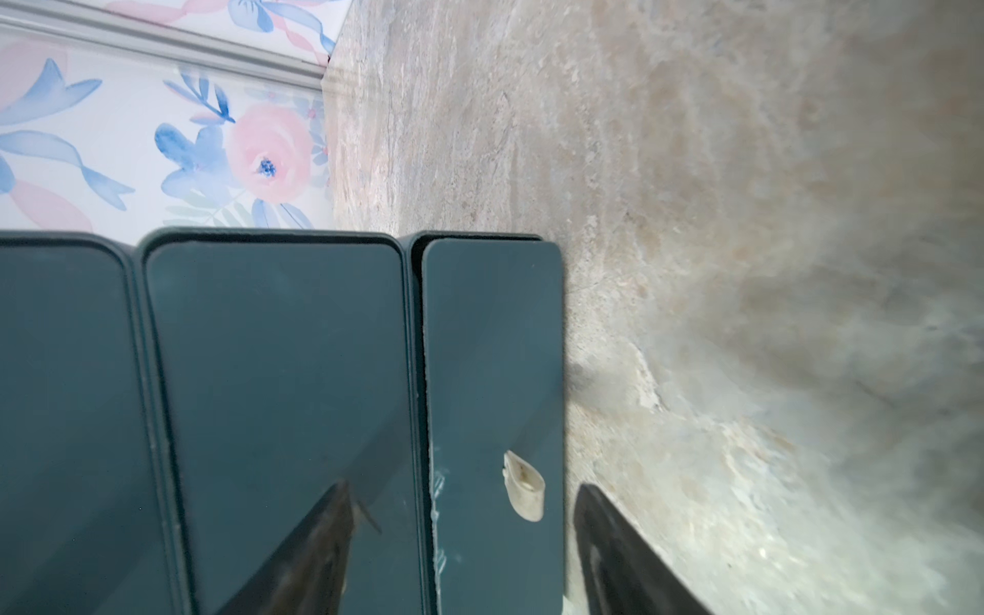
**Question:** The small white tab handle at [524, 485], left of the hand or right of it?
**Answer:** right

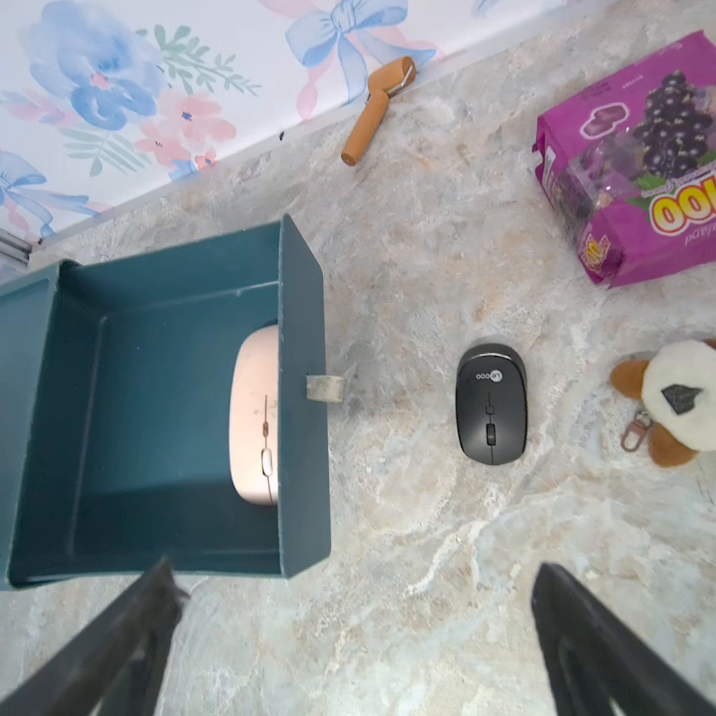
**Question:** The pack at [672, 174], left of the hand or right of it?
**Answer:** right

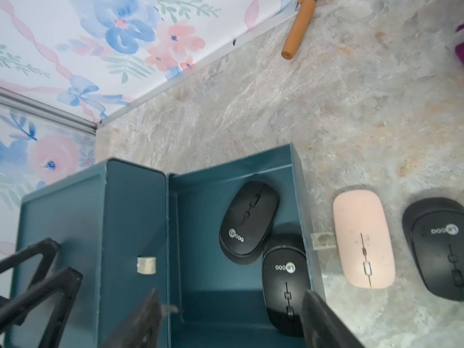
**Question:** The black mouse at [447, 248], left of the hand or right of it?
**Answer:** right

